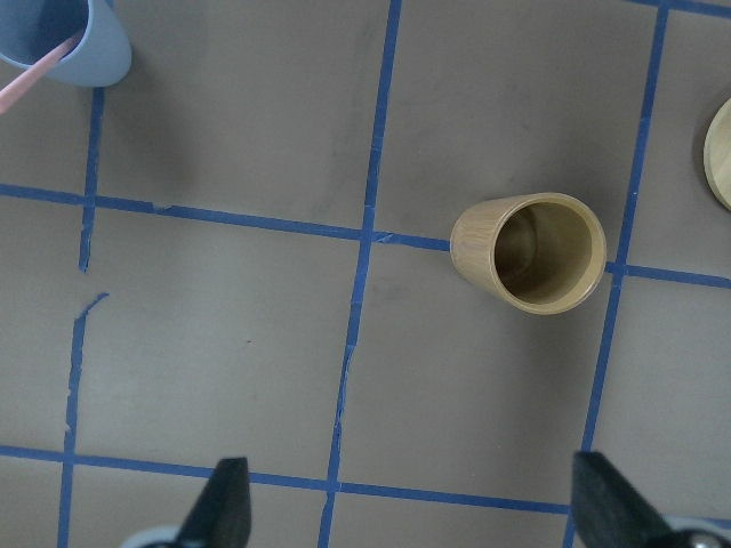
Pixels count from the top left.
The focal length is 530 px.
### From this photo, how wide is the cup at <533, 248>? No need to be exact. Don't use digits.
eight centimetres

